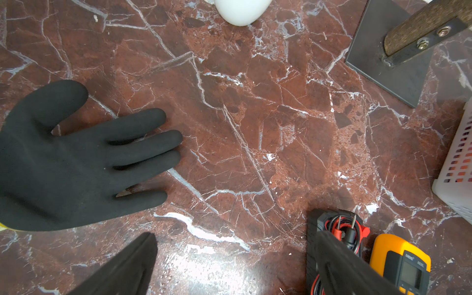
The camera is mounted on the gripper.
Would someone who claims the yellow multimeter at column 400, row 262 lies left of the image centre be mistaken? Answer: yes
With the origin at the yellow multimeter at column 400, row 262 and x increasing to the right in the image, is the black glove at column 64, row 176's x coordinate negative or positive? Answer: negative
From the wrist camera's view, which side of the black glove at column 64, row 176 faces away from the gripper: right or left? Answer: left
